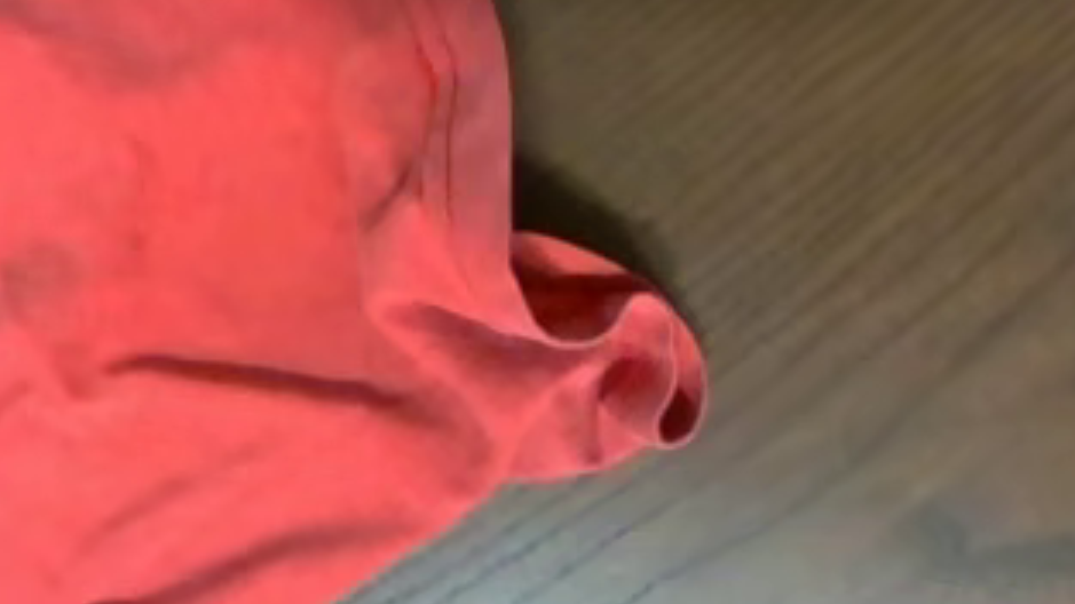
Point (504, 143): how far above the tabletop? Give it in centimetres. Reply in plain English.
Its height is 0 cm.
